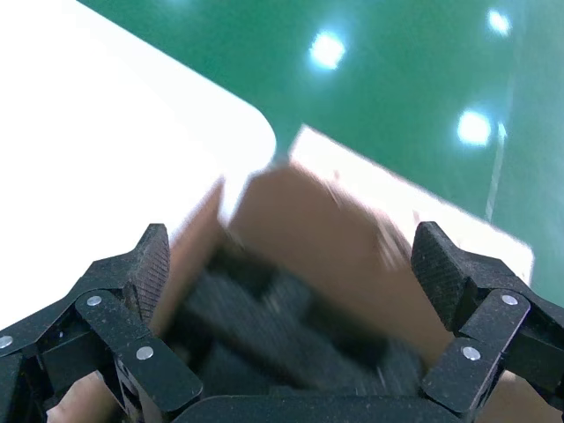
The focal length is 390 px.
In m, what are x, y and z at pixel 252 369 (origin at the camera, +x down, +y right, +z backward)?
(0.156, -0.029, -0.376)

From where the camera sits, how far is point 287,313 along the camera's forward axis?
390mm

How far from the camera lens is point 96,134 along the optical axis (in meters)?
0.429

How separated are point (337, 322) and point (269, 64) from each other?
0.356 meters

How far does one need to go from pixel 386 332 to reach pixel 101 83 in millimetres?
434

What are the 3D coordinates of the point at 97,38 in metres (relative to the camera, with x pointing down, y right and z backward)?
(-0.217, -0.231, -0.472)

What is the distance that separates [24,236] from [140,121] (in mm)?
177

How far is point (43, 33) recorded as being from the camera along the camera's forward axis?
0.455 metres

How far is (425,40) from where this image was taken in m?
0.617

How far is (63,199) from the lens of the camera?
396mm

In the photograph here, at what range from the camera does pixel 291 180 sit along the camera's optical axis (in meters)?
0.296

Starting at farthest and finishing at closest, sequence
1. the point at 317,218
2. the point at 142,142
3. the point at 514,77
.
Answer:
the point at 514,77, the point at 142,142, the point at 317,218

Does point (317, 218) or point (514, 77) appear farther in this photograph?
point (514, 77)

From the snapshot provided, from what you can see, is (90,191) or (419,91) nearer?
(90,191)

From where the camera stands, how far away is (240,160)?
0.462 metres

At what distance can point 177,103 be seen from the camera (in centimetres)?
46.9

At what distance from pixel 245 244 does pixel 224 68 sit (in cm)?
26.1

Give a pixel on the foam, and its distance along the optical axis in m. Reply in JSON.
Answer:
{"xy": [280, 325], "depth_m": 0.382}
